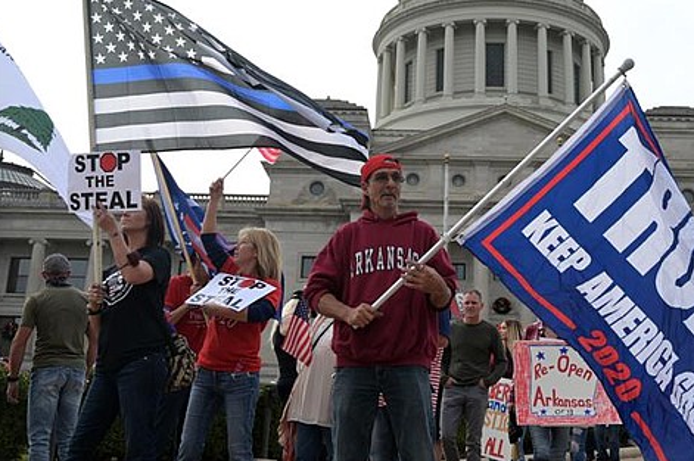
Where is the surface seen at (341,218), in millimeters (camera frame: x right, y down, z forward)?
(-337, -664, 50726)

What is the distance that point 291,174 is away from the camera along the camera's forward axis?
52.1 metres

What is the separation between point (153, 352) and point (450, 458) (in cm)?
483

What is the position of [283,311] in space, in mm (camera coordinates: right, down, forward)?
(-598, 762, 8550)

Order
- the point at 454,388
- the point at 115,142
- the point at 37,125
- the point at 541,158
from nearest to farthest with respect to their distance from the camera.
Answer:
the point at 115,142 → the point at 37,125 → the point at 454,388 → the point at 541,158

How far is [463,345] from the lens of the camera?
10.1 metres

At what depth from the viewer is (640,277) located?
505cm

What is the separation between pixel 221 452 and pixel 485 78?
5545cm

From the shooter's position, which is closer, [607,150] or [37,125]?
[607,150]

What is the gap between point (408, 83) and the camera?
224 ft

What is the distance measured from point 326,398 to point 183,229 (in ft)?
6.49

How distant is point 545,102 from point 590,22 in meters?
9.81

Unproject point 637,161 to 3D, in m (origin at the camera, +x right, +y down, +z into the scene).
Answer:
(1.67, -0.40, 5.28)

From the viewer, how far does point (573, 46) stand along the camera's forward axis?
222ft

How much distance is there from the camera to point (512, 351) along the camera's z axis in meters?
10.7

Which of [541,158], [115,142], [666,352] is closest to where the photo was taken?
[666,352]

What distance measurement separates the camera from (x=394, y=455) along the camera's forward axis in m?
6.61

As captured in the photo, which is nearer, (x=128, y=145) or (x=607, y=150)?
(x=607, y=150)

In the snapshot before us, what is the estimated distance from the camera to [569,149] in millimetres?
5229

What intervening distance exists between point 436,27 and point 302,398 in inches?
2429

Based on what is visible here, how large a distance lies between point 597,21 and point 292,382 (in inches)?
2562

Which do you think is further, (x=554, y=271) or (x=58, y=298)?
(x=58, y=298)

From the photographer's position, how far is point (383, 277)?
4936mm
